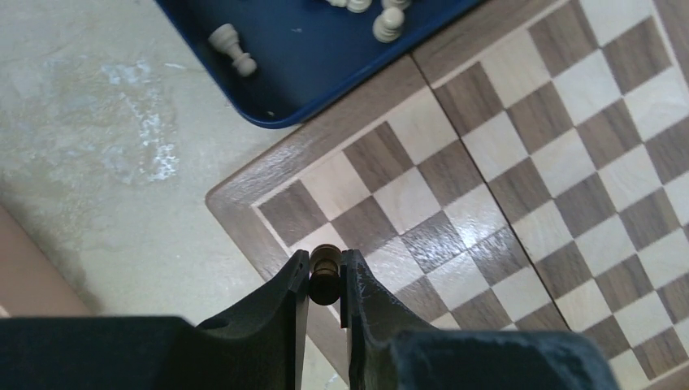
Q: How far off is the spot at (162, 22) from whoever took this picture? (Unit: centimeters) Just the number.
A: 20.2
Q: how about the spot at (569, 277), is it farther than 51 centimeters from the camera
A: No.
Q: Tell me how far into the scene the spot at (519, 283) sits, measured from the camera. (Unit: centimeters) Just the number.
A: 21.7
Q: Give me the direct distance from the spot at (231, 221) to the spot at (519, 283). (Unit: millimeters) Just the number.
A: 181
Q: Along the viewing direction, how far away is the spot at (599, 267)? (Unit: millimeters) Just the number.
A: 216
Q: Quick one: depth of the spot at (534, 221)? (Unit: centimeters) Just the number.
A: 20.8
